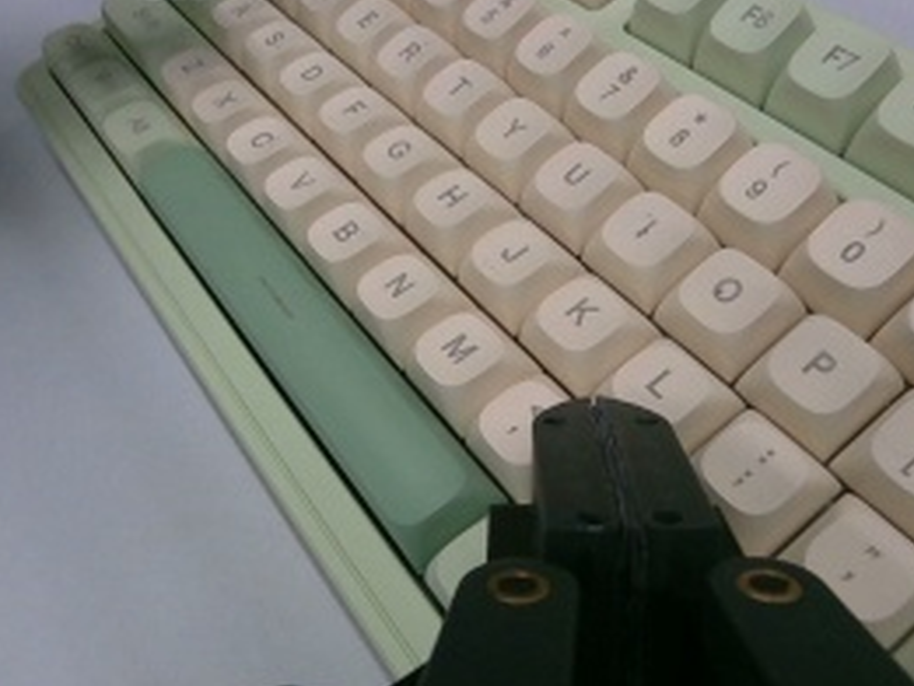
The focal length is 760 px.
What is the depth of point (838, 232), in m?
0.119
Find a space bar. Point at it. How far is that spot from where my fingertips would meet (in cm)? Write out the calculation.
Where the fingertips would meet: pixel (587, 456), depth ≈ 11.2 cm
Space bar: pixel (418, 477), depth ≈ 11.9 cm
Ahead = object depth − fingertip depth = 11.9 − 11.2 = 0.7 cm
Right of the fingertips ≈ -2.6 cm
Down from the fingertips ≈ 0.4 cm
Total distance = √(ahead² + right² + down²) = √(0.7² + (-2.6)² + 0.4²) = 2.7 cm
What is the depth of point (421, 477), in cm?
11.9
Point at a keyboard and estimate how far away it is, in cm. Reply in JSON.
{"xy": [471, 208], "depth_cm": 14.2}
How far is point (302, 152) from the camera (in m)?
0.161
